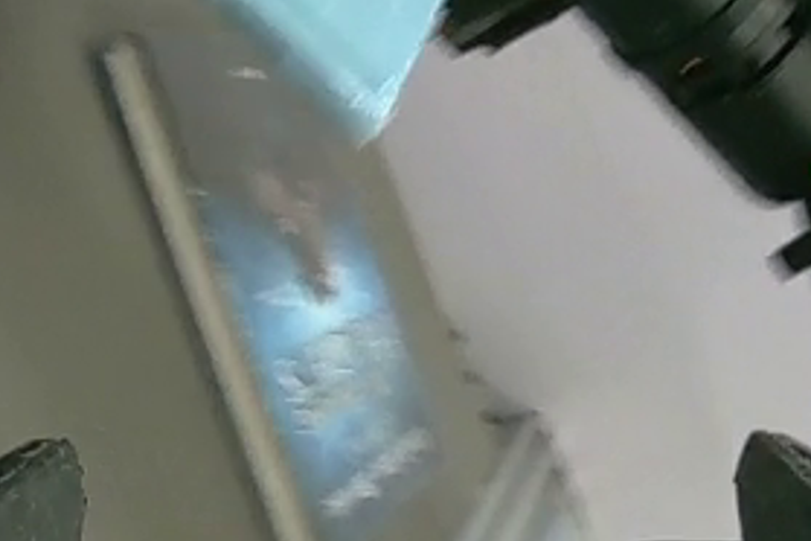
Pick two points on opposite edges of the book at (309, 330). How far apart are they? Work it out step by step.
Actual span ≈ 22.2 cm
Edges: (202, 37), (380, 526)
Span in the image = sqrt((380 - 202)^2 + (526 - 37)^2) = 520 px
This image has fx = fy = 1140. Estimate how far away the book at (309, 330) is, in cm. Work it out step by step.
Depth = focal length * actual span / span in the image = 1140 * 22.2 / 520 = 48.7 cm
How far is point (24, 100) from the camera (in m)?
0.390
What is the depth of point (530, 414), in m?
0.808
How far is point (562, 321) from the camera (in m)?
0.785
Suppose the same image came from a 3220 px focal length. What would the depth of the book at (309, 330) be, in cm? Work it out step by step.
Depth = focal length * actual span / span in the image = 3220 * 22.2 / 520 = 137.5 cm
